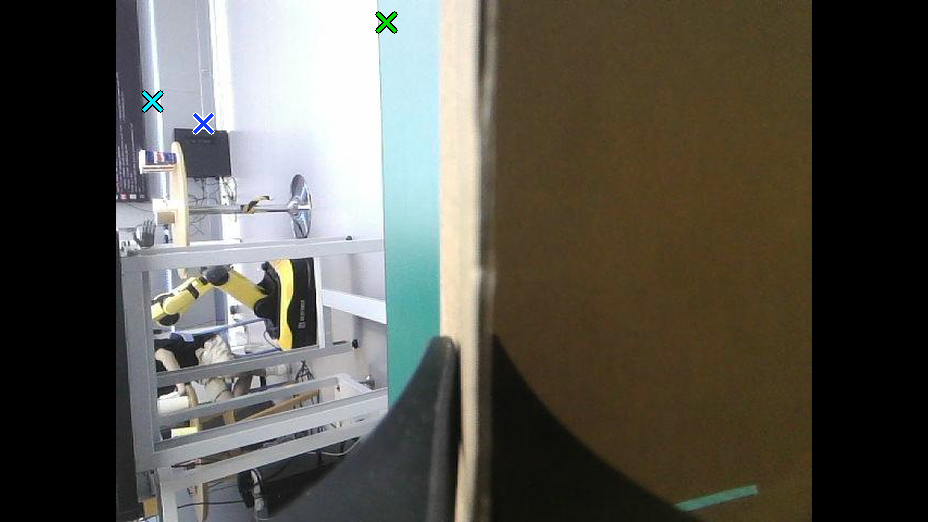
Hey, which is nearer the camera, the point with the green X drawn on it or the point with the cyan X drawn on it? That would be the point with the green X drawn on it.
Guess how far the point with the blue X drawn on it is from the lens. 4.90 meters from the camera.
